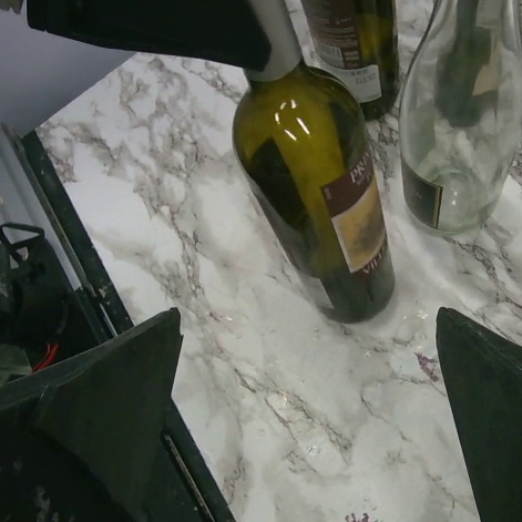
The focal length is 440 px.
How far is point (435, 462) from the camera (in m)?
0.346
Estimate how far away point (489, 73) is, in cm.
21.7
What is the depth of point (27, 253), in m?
0.487
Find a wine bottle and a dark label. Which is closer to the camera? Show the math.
Wine bottle: at (302, 145), depth ≈ 21.4 cm
Dark label: at (350, 197), depth ≈ 24.2 cm
Comparison: 21.4 < 24.2
Answer: wine bottle
